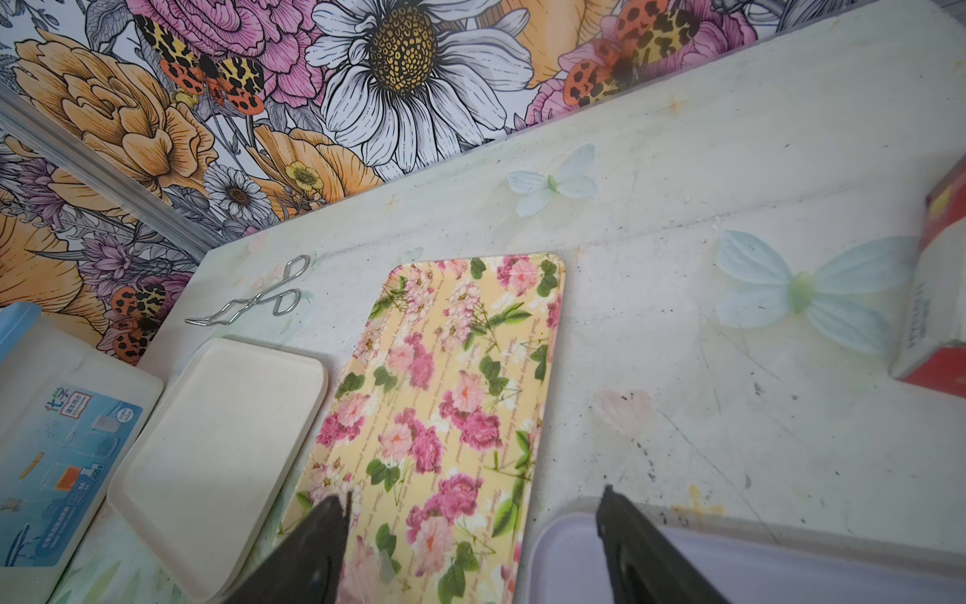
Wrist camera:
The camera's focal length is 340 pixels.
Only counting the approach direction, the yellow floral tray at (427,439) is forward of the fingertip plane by 6.0 inches.
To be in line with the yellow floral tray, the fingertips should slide 1.6 inches left.
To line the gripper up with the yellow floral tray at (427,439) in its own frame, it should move 1.6 inches left and 5.1 inches down.
